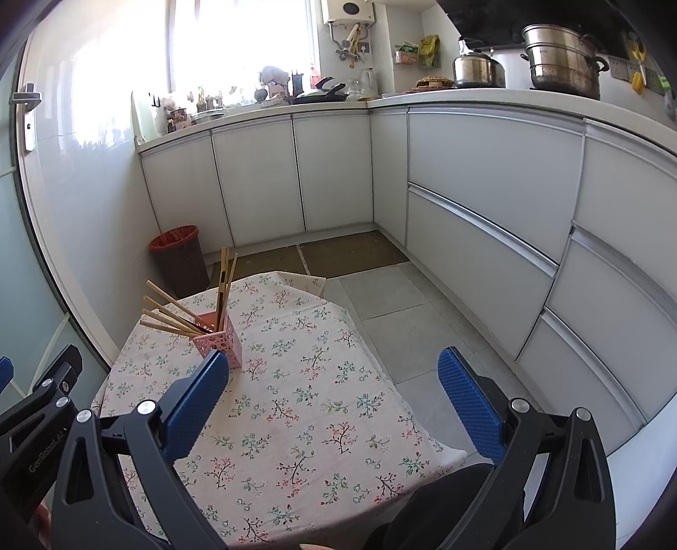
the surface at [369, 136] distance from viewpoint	48 inches
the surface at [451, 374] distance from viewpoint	4 inches
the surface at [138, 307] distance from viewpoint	34 inches
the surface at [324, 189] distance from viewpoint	52 inches
